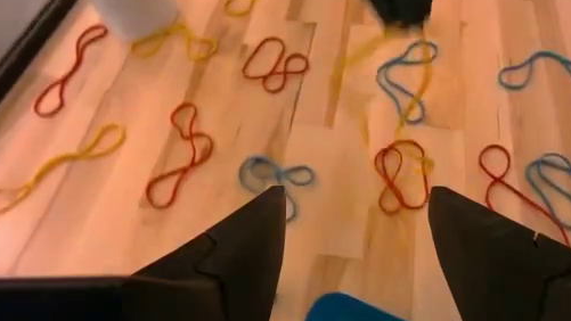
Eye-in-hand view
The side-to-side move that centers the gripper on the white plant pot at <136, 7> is 0.24 metres to the left.
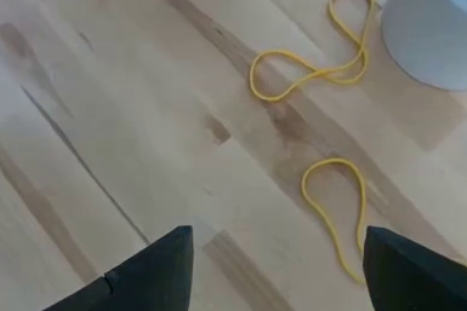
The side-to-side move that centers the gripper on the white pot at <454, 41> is 0.11 metres to the right.
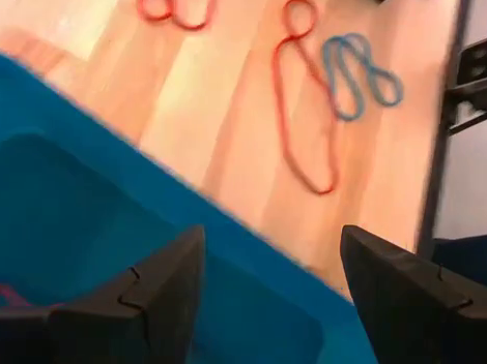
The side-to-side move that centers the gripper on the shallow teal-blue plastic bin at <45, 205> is 0.11 metres to the left.
